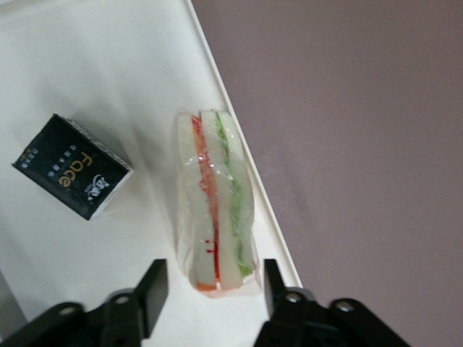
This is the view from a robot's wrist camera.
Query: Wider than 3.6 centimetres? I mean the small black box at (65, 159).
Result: Yep
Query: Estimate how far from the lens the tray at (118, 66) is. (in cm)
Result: It's about 24.3 centimetres away.
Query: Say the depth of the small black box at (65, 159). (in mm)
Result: About 218 millimetres from the camera.
